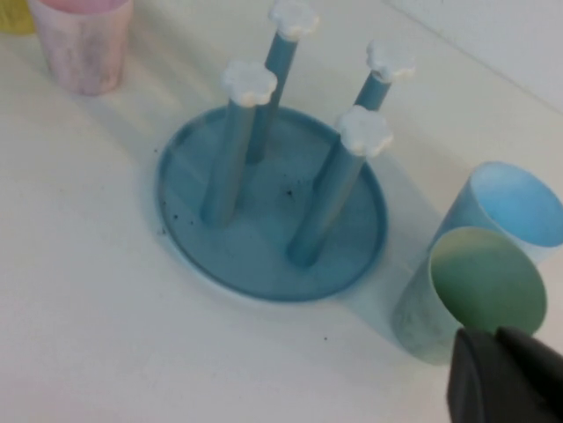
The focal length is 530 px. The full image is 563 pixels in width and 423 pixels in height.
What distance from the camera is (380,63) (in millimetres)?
329

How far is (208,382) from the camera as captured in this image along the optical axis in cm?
34.0

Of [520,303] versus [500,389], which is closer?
[500,389]

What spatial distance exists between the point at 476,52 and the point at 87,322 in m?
0.50

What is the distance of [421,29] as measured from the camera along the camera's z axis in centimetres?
61.4

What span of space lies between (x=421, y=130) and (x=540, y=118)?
157 millimetres

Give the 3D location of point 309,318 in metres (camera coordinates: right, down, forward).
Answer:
(0.021, 0.068, 0.382)

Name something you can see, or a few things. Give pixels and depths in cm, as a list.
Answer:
- cup (471,292): 39.0 cm

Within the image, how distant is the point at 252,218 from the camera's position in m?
0.41

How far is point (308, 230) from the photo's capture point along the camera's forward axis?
14.49 inches

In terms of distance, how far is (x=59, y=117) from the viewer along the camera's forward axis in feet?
1.37

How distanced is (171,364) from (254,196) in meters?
0.15

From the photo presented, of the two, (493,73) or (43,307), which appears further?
(493,73)

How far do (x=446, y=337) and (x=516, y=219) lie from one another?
0.374 feet

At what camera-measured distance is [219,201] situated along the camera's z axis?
373 millimetres

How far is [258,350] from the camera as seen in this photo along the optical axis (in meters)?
0.36

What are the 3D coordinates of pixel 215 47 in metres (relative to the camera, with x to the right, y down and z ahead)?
(-0.061, -0.166, 0.507)

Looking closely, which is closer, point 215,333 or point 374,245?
point 215,333
